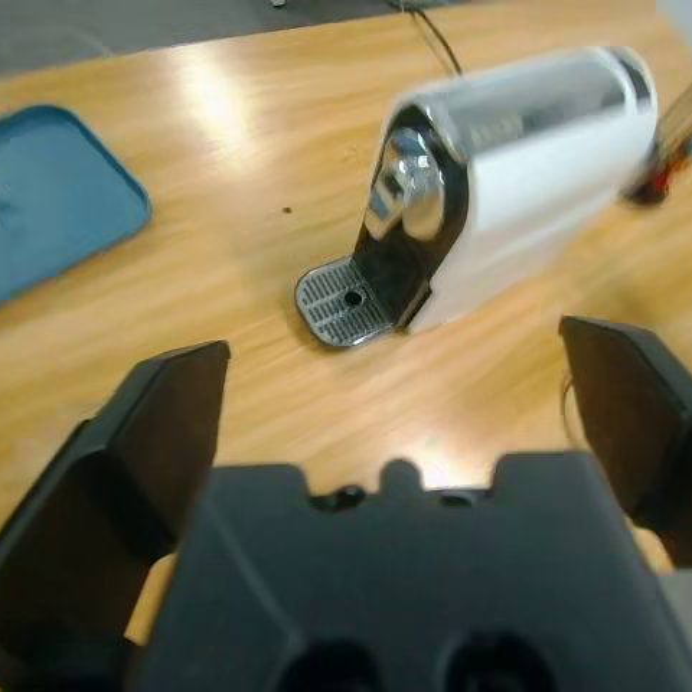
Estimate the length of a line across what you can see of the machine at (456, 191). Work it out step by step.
True size ≈ 32.6 cm
Opposite edges: (294, 293), (649, 72)
Apparent size = sqrt((649 - 294)^2 + (293 - 72)^2) = 418 px
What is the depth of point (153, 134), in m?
0.428
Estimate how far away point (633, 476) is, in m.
0.088
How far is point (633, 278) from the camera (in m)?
0.562
